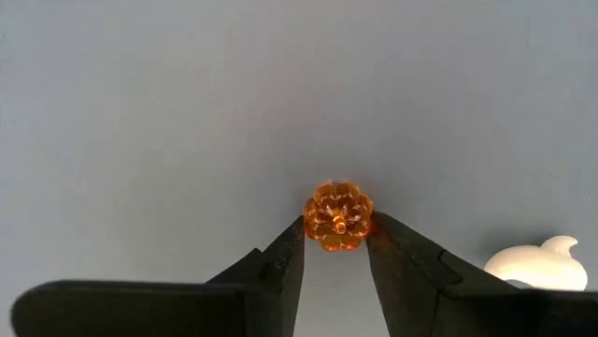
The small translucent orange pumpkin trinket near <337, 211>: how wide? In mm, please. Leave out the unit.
21
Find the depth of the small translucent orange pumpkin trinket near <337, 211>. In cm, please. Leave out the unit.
9.5
